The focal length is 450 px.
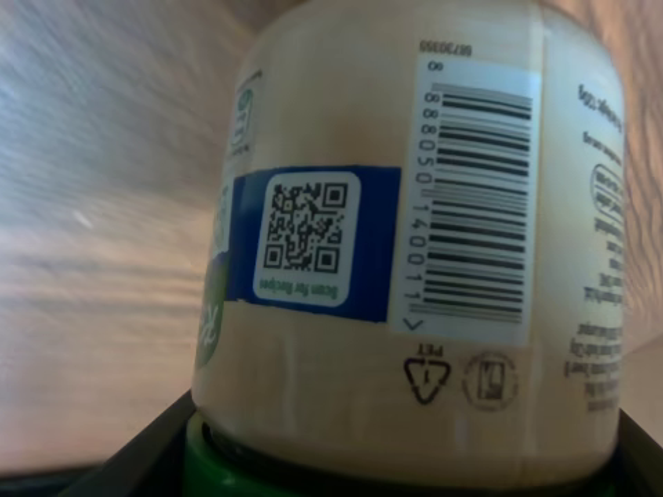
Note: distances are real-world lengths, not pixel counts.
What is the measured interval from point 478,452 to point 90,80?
115mm

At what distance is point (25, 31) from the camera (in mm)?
99

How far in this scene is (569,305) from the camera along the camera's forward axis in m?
0.064

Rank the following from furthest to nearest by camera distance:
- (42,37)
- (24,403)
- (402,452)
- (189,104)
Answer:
1. (24,403)
2. (189,104)
3. (42,37)
4. (402,452)

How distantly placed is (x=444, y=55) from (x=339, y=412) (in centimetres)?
5.4

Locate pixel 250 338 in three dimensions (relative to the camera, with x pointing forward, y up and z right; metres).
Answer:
(0.070, -0.014, -0.012)

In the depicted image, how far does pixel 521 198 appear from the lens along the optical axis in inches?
2.50

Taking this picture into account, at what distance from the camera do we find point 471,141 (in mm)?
64

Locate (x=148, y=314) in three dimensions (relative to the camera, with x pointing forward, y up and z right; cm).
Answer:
(19.0, -2.7, -7.4)

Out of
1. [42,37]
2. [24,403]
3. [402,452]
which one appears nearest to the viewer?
[402,452]

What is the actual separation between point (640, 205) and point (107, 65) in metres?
0.297

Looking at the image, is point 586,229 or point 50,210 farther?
point 50,210

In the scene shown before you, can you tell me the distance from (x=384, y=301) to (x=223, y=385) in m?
0.030

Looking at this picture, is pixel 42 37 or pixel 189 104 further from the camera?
pixel 189 104

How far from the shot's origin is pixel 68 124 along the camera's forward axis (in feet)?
0.386

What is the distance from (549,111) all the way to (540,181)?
0.45 inches

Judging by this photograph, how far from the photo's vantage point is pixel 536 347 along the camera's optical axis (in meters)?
0.062

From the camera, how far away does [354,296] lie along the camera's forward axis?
0.064m

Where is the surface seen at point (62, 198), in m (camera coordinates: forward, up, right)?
(0.134, 0.014, -0.076)

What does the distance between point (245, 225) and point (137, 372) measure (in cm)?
17.9

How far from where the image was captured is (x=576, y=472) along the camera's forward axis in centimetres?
6.3

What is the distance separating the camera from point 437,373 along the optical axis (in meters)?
0.061
